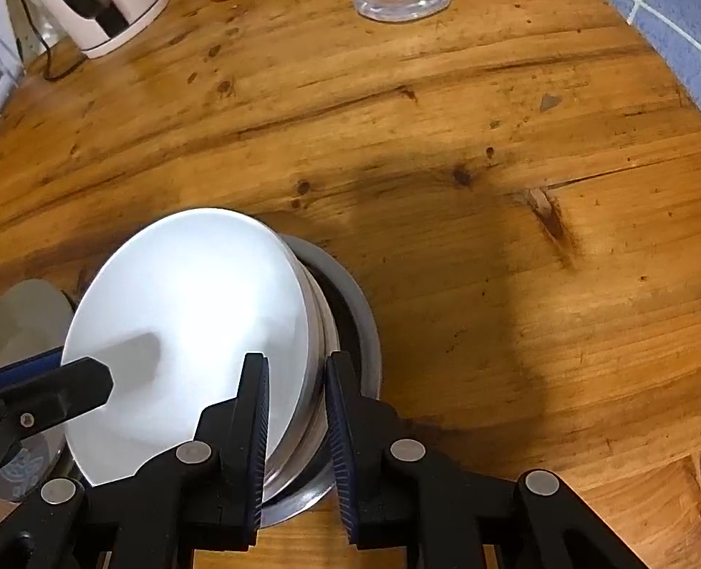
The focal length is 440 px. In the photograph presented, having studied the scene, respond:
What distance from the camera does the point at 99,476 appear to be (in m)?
0.129

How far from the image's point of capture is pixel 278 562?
0.169m

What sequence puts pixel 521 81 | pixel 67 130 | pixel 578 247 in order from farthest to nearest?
1. pixel 67 130
2. pixel 521 81
3. pixel 578 247

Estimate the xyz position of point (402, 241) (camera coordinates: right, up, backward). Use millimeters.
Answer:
(26, 21, -219)

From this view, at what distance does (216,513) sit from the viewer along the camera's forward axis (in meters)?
0.068

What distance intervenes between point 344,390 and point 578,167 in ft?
0.600

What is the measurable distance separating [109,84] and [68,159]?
0.105m

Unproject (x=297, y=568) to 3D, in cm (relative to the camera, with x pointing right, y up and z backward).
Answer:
(-1.9, -12.7, -16.6)

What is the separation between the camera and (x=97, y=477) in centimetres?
12.8

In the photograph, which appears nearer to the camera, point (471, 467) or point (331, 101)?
point (471, 467)

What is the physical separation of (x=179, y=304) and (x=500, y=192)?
0.539ft

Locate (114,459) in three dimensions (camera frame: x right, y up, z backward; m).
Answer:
(-0.085, -0.068, -0.138)

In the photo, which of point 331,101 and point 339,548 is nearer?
point 339,548

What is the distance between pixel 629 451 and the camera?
0.150 metres

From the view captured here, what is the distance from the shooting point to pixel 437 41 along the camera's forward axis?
0.275 meters

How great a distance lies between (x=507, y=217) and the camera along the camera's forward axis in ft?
0.683

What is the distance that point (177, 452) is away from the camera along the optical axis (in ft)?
0.251

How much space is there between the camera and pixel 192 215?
6.18 inches

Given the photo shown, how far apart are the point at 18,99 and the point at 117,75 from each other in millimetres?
270

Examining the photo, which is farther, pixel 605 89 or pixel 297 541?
pixel 605 89

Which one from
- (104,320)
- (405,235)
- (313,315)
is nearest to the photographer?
(313,315)

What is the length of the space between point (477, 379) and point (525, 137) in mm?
135

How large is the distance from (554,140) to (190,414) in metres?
0.228
